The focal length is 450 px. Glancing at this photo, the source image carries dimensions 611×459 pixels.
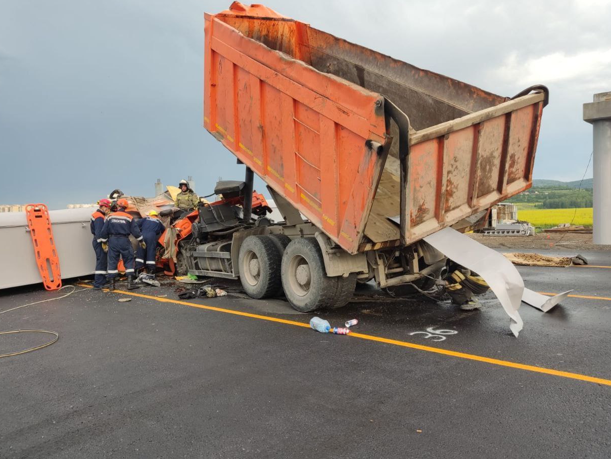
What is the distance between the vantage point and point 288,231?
646cm

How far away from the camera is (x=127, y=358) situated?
4.31m

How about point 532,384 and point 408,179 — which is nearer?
point 532,384

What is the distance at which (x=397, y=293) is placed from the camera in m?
6.29

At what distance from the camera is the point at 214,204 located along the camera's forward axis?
8.30 meters

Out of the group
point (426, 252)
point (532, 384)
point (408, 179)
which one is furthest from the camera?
point (426, 252)

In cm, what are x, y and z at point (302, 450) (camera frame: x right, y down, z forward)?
(-1, 123, 255)

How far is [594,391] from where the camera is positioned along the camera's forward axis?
3.13m

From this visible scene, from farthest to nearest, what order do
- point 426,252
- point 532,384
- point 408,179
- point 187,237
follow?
point 187,237, point 426,252, point 408,179, point 532,384

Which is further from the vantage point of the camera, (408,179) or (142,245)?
(142,245)

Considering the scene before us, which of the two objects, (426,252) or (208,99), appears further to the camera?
(208,99)

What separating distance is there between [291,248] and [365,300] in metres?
1.36

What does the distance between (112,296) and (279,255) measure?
328 cm

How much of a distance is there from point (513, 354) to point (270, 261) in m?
3.30

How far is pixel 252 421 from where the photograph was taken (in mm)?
2918

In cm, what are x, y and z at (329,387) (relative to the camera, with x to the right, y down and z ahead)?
(18, 118, 340)

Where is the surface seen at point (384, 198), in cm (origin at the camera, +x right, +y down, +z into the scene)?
(86, -34, 494)

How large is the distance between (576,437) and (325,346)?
2.25 m

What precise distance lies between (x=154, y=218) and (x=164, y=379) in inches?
224

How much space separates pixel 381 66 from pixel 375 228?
296 cm

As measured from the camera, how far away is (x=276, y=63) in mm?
5498

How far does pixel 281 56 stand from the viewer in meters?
5.40

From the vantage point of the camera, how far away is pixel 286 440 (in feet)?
8.73
